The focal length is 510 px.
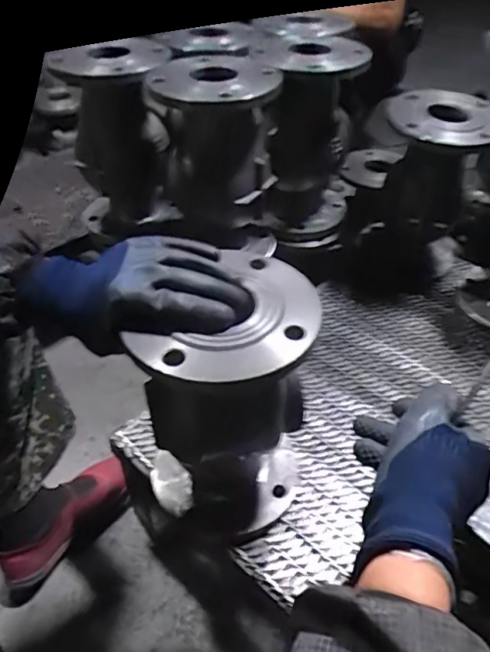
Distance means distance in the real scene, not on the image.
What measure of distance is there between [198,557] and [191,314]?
1.612 feet

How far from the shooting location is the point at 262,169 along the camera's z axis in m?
0.702

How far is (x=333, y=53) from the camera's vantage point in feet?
2.181

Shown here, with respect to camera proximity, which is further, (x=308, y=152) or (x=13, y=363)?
(x=308, y=152)

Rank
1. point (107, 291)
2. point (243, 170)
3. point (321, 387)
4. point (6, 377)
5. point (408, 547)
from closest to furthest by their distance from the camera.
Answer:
1. point (408, 547)
2. point (107, 291)
3. point (6, 377)
4. point (243, 170)
5. point (321, 387)

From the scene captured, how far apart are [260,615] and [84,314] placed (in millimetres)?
509

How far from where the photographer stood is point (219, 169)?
0.688m

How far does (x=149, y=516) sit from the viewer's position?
2.581 feet

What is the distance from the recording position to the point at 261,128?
718 mm

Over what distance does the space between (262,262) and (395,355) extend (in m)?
0.395

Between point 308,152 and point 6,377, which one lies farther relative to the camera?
point 308,152

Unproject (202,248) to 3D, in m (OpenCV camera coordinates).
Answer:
(-0.038, -0.071, 0.467)

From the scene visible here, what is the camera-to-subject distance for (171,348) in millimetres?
416

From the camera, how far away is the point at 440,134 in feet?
2.384

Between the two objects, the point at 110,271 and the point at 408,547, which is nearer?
the point at 408,547

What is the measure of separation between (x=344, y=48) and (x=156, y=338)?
46.7 cm

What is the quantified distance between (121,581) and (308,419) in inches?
13.99

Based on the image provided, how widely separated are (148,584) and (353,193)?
31.82 inches

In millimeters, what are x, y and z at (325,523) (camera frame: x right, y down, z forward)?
(93, 230, 597)

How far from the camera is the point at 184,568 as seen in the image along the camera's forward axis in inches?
29.68

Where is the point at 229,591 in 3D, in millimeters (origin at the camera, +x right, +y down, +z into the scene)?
(-23, 376, 730)

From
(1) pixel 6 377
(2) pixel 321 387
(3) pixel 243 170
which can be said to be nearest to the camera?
(1) pixel 6 377

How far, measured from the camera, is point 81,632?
69.0cm
